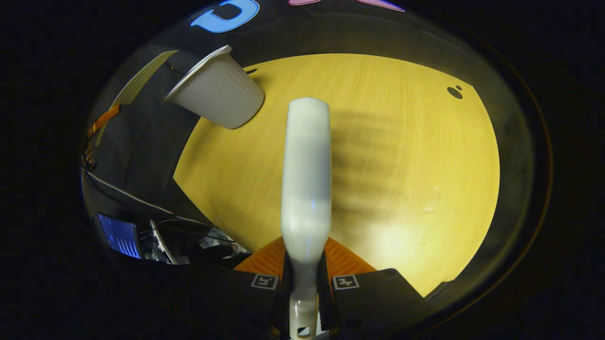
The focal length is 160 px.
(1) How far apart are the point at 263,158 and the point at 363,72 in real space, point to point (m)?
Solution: Looks like 0.321m.
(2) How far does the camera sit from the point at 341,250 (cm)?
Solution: 10.5cm, roughly.
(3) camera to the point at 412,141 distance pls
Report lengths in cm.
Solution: That's 20.1cm.
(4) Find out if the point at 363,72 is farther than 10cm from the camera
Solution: yes
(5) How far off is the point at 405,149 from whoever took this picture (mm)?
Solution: 204mm.
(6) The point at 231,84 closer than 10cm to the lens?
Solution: no
